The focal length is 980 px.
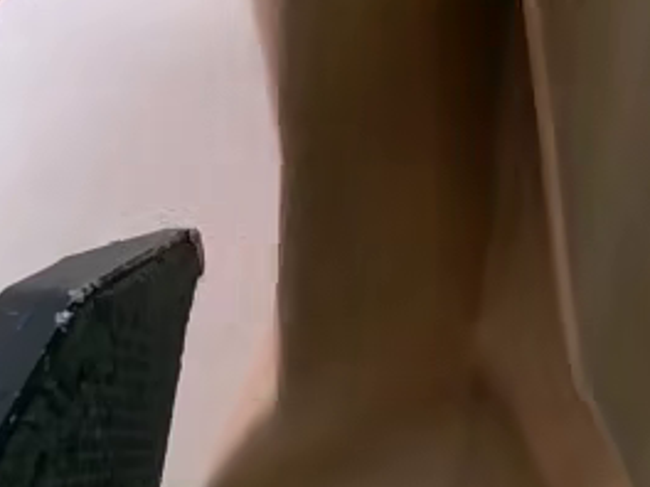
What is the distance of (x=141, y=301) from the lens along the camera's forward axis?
87 mm

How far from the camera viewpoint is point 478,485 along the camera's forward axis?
0.655 ft

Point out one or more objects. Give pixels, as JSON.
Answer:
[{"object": "paper bag", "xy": [510, 153]}]

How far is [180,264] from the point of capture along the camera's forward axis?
0.098 meters

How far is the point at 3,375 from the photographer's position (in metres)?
0.069
